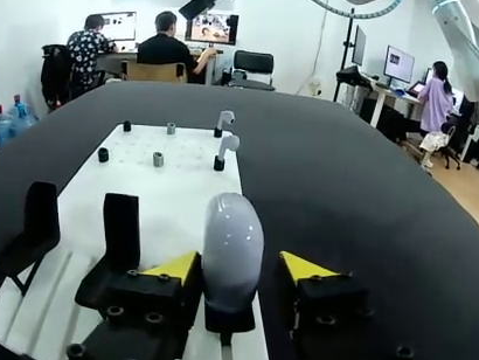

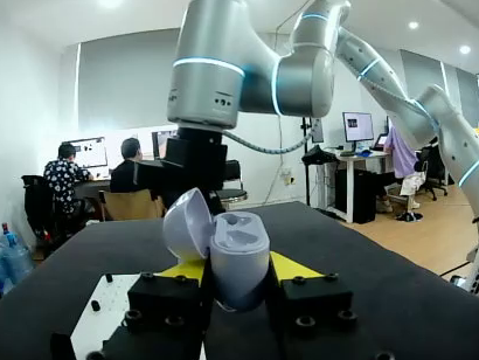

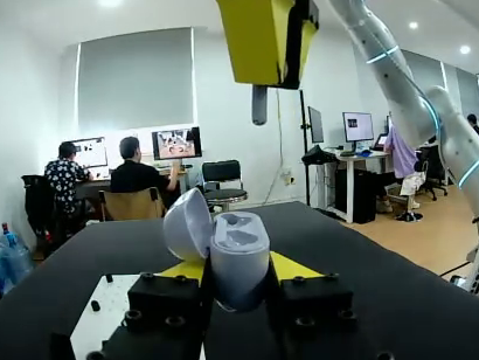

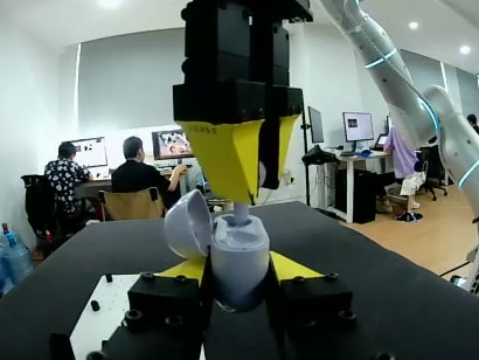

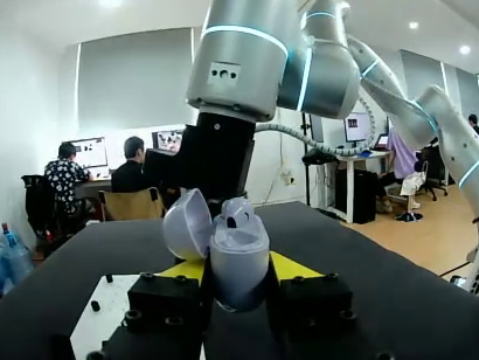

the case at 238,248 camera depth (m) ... 0.096
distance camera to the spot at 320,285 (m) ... 0.081
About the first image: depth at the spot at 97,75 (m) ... 1.769
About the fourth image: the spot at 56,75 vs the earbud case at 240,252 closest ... earbud case at 240,252
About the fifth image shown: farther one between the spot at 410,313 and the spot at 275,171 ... spot at 275,171
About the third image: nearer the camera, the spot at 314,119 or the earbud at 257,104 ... earbud at 257,104
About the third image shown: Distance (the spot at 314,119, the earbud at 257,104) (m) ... 2.459
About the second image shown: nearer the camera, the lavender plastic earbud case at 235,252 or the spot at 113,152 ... lavender plastic earbud case at 235,252
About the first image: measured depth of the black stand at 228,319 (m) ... 0.090
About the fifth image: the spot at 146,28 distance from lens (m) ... 2.513
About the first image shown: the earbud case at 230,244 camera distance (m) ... 0.088
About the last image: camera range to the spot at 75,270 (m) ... 0.365
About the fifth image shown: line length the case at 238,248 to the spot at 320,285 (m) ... 0.035
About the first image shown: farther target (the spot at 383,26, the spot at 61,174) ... spot at 383,26
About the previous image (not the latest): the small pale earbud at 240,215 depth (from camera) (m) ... 0.106
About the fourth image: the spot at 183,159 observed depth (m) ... 2.636
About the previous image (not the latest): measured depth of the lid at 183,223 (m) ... 0.103
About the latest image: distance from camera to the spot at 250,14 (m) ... 0.193
